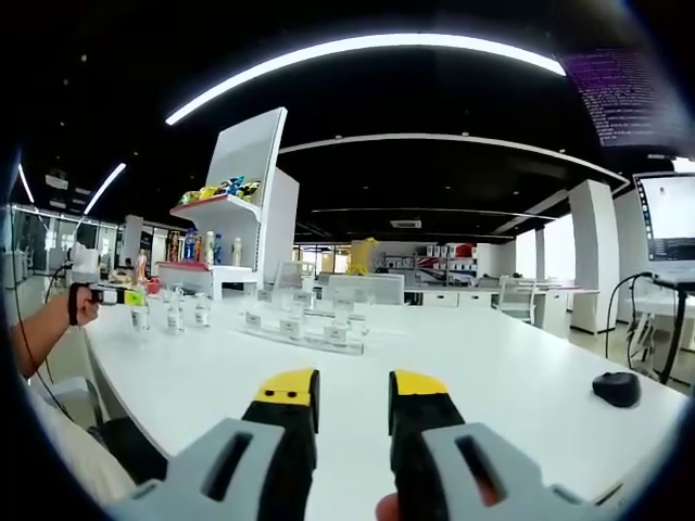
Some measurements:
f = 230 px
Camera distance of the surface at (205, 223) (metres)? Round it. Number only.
1.4
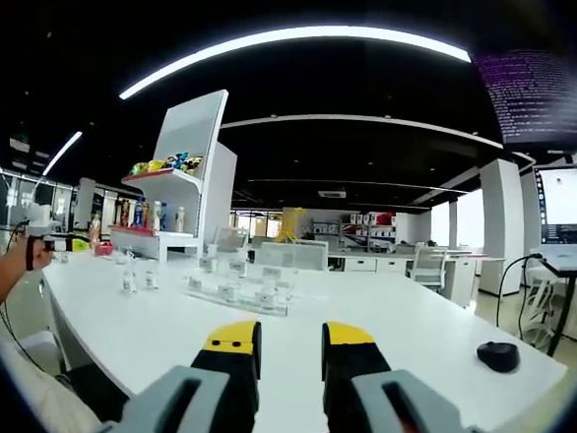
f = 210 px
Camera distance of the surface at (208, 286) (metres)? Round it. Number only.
0.5
